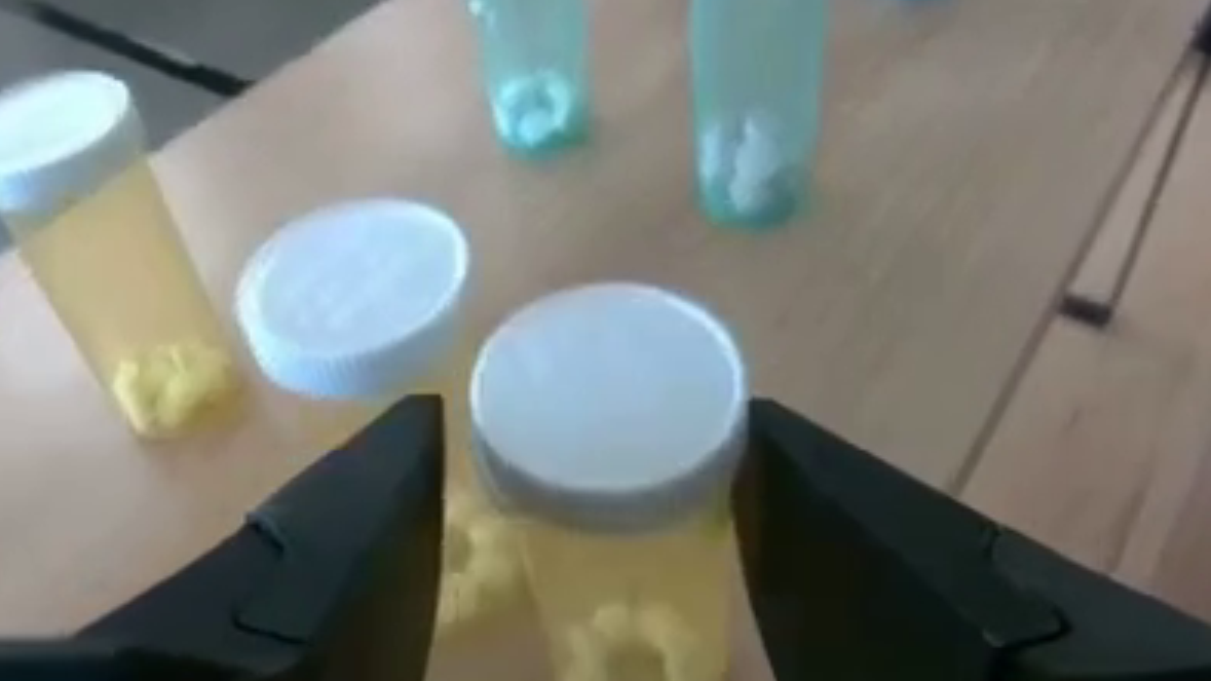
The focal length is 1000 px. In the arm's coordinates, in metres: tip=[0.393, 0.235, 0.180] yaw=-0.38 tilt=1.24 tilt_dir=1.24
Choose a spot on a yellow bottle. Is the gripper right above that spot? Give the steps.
Yellow bottle: at (608, 368)
Where the gripper would land: (607, 447)
Offset right in the image ≈ 0.001 m
Offset up in the image ≈ -0.005 m (measured in the arm's xy plane; from this camera angle, the point appears above the landing spot)
Image right, in the arm's axes = (cos(yaw), sin(yaw)) = (cos(-0.38), sin(-0.38)) = (0.929, -0.371)
Image up, in the arm's axes = (-sin(yaw), cos(yaw)) = (0.371, 0.929)
Move = offset right × image right + offset up × image up = 0.001 × (0.929, -0.371) + (-0.005) × (0.371, 0.929) = (-0.001, -0.005) m
New position = tip + move = (0.393, 0.235) + (-0.001, -0.005) = (0.392, 0.230) m
Distance to move = √((-0.001)² + (-0.005)²) = 0.005 m
Lined up (within 0.02 m)? 0.005 < 0.02, so yes
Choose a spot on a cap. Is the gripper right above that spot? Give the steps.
Cap: at (355, 278)
Where the gripper would land: (607, 447)
Offset right in the image ≈ -0.026 m
Offset up in the image ≈ 0.013 m
Image right, in the arm's axes = (cos(yaw), sin(yaw)) = (cos(-0.38), sin(-0.38)) = (0.929, -0.371)
Image up, in the arm's axes = (-sin(yaw), cos(yaw)) = (0.371, 0.929)
Move = offset right × image right + offset up × image up = -0.026 × (0.929, -0.371) + 0.013 × (0.371, 0.929) = (-0.019, 0.022) m
New position = tip + move = (0.393, 0.235) + (-0.019, 0.022) = (0.374, 0.257) m
Distance to move = √((-0.019)² + 0.022²) = 0.029 m
Lined up (within 0.02 m)? 0.029 ≥ 0.02, so no
